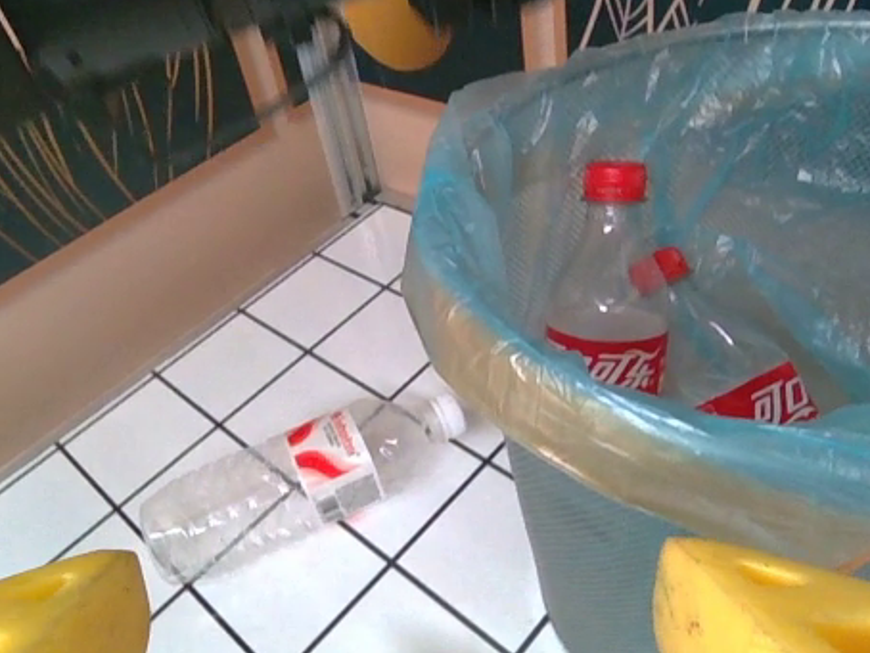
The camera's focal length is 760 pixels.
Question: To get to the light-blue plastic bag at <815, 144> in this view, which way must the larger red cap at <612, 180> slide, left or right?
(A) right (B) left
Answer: (A) right

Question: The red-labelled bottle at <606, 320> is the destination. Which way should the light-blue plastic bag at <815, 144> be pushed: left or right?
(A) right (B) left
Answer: (B) left

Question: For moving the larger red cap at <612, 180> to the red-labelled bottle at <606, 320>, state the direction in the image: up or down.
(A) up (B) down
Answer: (B) down

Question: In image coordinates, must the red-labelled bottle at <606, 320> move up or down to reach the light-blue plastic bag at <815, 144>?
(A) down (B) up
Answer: (B) up

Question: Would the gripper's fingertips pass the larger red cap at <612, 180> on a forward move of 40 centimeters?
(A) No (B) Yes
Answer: (B) Yes

